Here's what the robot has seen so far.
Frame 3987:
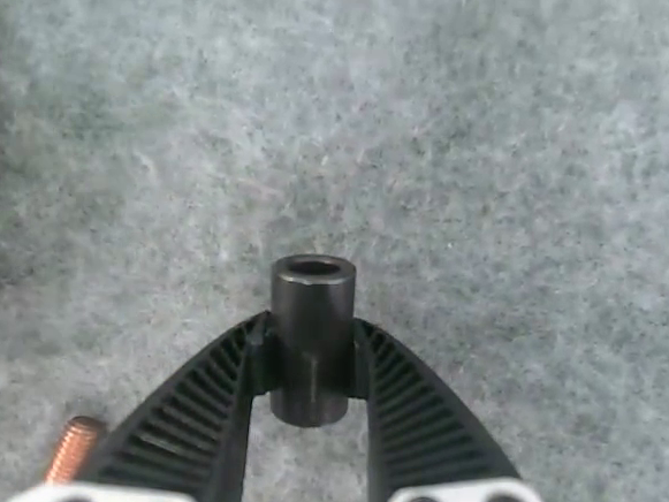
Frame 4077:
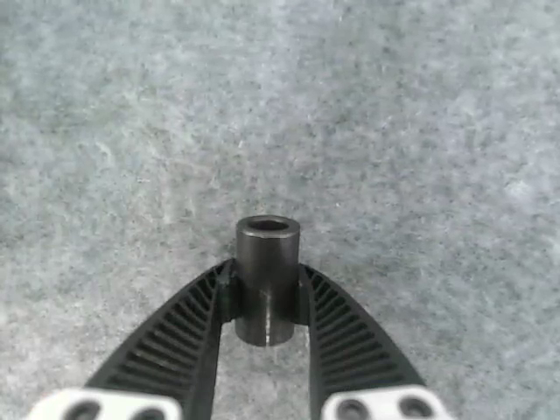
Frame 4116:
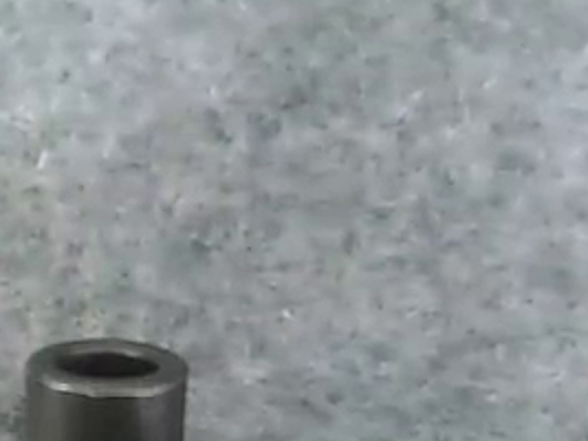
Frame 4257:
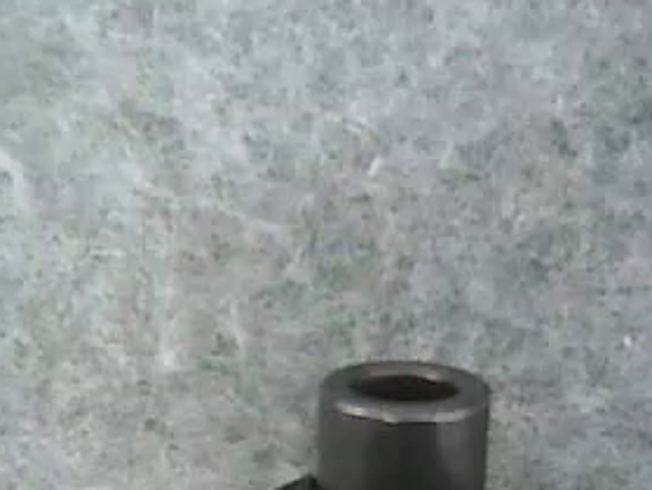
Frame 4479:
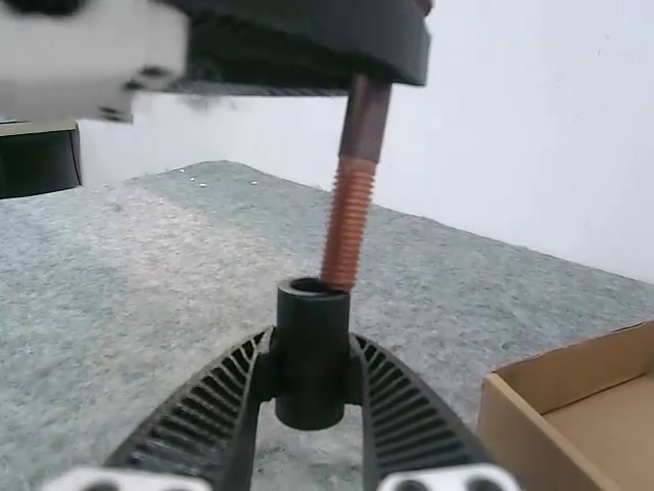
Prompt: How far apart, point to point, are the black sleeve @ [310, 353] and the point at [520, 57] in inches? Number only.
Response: 16.6

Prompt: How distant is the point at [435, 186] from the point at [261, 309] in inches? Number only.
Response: 11.0

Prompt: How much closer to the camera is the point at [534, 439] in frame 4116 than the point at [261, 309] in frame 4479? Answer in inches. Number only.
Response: 8.3

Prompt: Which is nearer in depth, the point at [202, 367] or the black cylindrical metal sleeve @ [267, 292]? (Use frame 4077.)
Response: point at [202, 367]

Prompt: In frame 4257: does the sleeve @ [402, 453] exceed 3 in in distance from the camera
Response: Yes.

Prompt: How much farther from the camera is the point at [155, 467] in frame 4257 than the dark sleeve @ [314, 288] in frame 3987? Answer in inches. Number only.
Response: 1.2

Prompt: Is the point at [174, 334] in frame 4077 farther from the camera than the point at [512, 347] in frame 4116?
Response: No.

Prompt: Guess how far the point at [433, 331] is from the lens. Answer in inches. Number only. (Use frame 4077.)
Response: 5.4

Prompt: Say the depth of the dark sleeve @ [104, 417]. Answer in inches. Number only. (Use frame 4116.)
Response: 4.4

